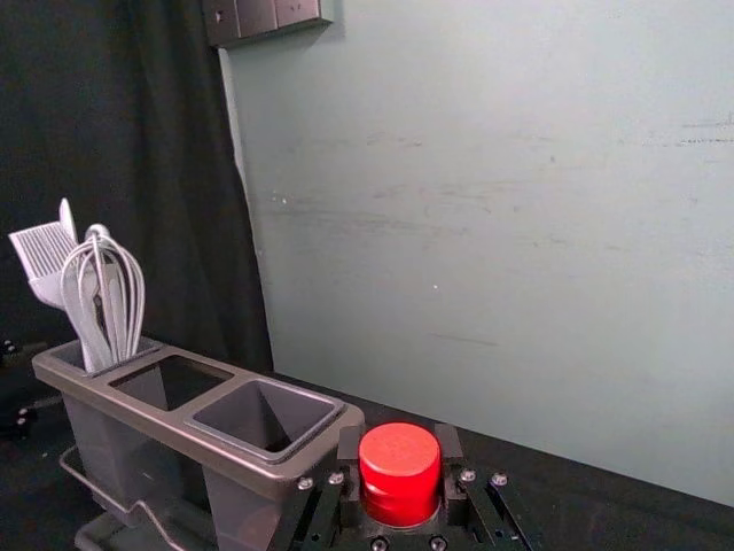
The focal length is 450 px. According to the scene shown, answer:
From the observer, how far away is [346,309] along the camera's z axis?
89.8 centimetres

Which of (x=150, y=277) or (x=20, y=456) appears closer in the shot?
(x=20, y=456)

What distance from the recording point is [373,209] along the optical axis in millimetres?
798

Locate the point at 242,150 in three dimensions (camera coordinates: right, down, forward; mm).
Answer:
(-252, -256, 919)

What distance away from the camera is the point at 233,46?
33.04 inches

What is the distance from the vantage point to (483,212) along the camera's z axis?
27.41 inches

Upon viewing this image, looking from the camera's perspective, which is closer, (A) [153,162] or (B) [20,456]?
(B) [20,456]

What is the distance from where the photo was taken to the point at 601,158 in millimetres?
591

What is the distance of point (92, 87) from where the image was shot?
75.8cm

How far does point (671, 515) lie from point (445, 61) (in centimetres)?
60.3

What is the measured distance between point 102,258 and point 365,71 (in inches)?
22.72

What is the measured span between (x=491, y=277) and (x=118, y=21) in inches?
29.93

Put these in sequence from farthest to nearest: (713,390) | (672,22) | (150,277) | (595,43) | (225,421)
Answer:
(150,277), (713,390), (595,43), (672,22), (225,421)

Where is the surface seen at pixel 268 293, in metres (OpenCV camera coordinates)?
(-0.216, 0.037, 1.003)

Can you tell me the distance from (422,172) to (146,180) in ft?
1.705

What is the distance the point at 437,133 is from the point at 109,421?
1.923 feet

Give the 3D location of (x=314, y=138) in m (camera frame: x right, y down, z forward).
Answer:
(-0.093, -0.250, 0.817)

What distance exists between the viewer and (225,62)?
2.846ft

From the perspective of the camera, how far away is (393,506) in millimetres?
129

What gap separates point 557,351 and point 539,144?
1.035 feet

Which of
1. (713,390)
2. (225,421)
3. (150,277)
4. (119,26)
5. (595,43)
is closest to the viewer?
(225,421)

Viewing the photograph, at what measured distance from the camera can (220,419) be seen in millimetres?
236

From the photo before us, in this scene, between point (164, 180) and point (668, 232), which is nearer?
point (668, 232)
